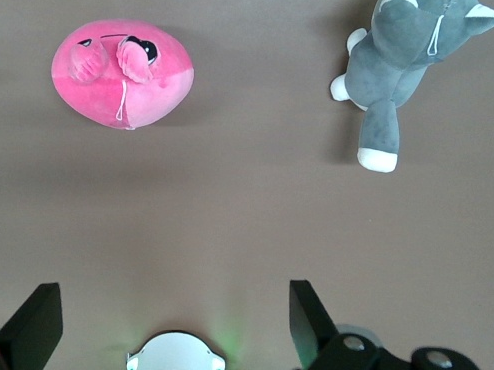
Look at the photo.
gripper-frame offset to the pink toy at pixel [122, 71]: Left: 76 millimetres, then up: 113 millimetres, then forward: 292 millimetres
